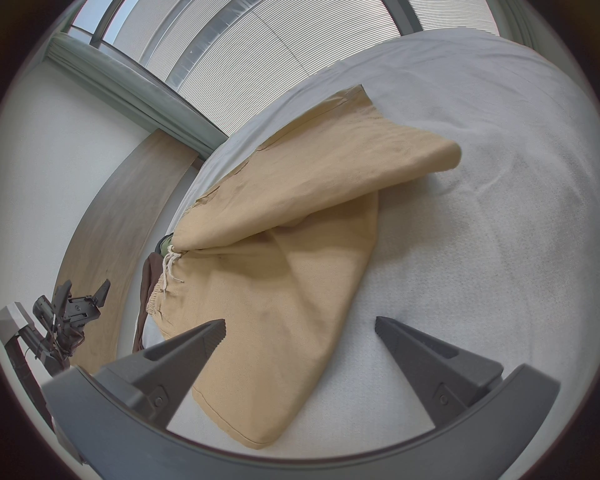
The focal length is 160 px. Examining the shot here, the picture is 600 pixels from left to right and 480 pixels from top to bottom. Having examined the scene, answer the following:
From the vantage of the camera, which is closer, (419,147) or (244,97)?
(419,147)

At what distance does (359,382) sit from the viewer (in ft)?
0.23

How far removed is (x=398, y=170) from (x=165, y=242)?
501 mm

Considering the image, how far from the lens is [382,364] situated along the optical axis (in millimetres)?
67

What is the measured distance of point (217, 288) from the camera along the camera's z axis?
0.17 meters

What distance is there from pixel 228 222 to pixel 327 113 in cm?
19.3

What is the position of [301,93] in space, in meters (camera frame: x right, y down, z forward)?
(0.005, -0.476, 0.414)

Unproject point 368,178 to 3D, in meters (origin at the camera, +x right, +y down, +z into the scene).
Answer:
(0.035, -0.031, 0.076)

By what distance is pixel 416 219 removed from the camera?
0.287 feet

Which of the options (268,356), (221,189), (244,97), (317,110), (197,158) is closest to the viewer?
(268,356)

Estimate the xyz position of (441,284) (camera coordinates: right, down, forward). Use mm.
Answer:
(74, 23, 66)

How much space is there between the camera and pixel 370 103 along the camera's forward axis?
5.86 inches

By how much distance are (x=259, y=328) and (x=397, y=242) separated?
116 mm

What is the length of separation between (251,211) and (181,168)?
3.918 ft

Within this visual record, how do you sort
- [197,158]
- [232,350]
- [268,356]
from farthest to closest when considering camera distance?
[197,158]
[232,350]
[268,356]

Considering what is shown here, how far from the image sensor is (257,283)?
143mm

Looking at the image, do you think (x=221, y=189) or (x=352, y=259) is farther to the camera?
(x=221, y=189)

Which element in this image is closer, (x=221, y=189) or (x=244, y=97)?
(x=221, y=189)

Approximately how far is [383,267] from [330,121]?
0.619 feet

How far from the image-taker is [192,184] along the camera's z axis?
84.3 cm

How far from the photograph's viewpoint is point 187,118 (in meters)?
0.77

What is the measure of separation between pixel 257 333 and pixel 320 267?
0.07m

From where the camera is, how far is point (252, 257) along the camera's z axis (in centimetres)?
15.8
